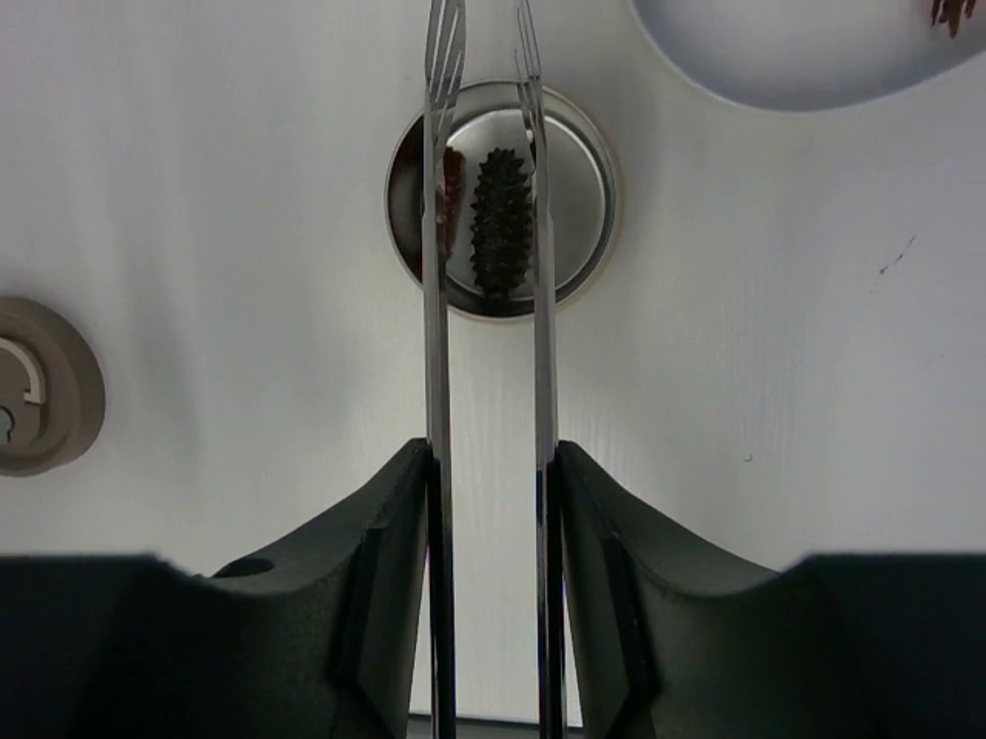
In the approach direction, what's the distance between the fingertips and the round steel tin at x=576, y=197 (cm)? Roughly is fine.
About 20 cm
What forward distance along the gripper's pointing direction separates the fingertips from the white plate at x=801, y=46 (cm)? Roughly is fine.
About 22 cm
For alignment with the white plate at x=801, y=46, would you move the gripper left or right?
Right
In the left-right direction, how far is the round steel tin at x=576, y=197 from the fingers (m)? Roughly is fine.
Right: 0.04 m
